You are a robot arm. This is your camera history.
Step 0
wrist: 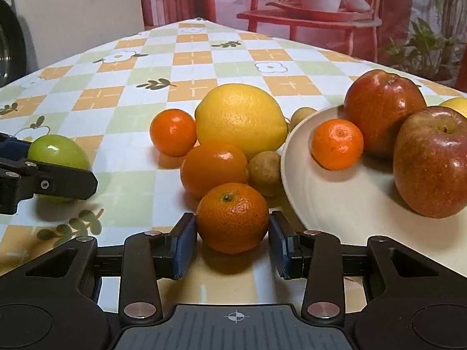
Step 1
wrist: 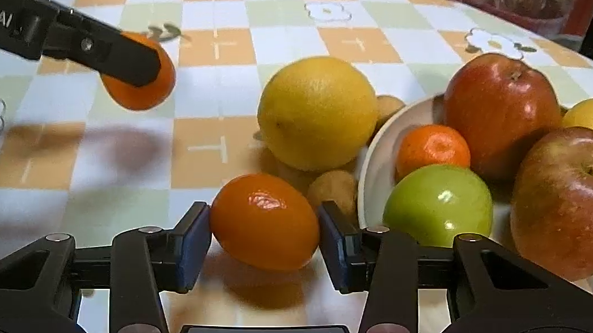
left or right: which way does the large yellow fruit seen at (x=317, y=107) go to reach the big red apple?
right

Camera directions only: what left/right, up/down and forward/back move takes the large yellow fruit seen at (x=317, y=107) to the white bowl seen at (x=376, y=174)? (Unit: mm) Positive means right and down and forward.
28, 30, 3

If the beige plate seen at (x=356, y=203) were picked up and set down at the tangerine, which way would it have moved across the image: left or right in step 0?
left

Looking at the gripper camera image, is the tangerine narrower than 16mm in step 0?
No.

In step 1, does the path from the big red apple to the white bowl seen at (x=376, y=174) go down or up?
down

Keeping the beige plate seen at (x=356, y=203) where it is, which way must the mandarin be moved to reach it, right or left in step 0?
right

